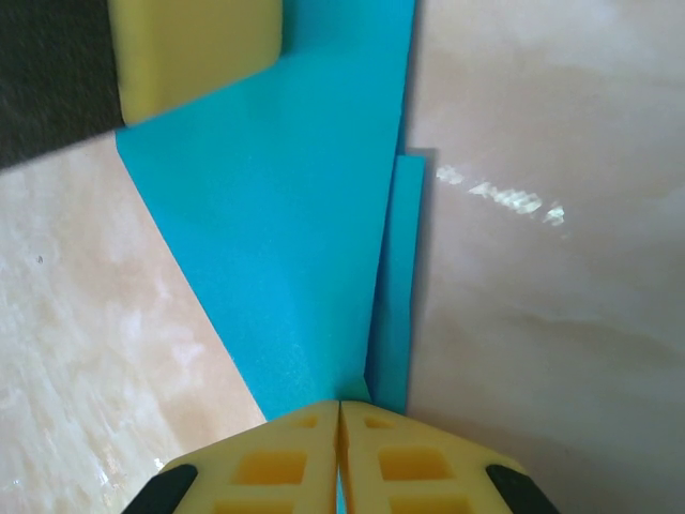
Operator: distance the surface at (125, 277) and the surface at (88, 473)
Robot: 9 centimeters.
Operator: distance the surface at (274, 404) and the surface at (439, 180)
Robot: 7 centimeters.
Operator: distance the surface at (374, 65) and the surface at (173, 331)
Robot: 9 centimeters.
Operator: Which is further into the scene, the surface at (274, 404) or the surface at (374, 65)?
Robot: The surface at (274, 404).
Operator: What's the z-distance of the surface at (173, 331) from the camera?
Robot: 13 centimeters.
